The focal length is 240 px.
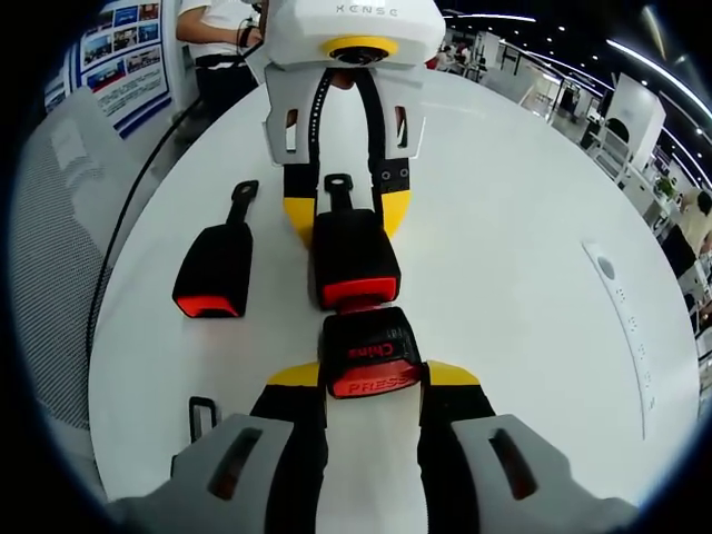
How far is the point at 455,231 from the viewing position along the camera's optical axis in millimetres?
206

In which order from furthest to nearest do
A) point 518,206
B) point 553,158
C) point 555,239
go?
point 553,158 > point 518,206 > point 555,239

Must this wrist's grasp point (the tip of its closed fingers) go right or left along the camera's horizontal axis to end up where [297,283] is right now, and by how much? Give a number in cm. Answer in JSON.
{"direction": "left", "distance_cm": 5.2}

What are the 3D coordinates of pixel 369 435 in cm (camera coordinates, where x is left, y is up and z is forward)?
(-0.3, -9.6, 10.8)

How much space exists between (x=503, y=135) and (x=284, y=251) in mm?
489

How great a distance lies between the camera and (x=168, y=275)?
0.16 m

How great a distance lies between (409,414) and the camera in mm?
116

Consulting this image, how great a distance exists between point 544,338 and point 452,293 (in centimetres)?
9.3

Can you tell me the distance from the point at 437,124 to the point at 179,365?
1.620 ft

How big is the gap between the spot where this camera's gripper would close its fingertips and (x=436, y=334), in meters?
0.05

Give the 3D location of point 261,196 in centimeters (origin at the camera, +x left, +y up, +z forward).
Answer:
(10.7, 7.1, 22.2)

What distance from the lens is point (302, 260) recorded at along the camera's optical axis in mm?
177

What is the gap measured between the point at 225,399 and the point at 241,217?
155 mm

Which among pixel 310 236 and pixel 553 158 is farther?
pixel 553 158

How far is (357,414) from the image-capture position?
11.5cm

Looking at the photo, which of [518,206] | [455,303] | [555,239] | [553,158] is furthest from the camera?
[553,158]

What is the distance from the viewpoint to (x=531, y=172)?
307 millimetres

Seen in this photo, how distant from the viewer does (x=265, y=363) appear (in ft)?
0.42

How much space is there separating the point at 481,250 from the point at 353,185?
14.3 cm

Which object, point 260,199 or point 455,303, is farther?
point 260,199

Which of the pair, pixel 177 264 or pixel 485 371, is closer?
pixel 485 371

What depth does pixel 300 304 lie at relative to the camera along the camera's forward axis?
15.5 cm

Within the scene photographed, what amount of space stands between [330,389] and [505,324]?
0.13 m

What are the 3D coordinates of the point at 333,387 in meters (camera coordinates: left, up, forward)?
(0.016, -0.062, 0.107)

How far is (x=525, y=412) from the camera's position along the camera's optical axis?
11.1 cm

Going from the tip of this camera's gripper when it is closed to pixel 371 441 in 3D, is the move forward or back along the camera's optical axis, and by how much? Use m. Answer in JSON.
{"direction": "back", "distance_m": 0.020}

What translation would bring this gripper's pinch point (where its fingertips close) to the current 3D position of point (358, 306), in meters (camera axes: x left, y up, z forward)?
(0.008, 0.037, 0.015)
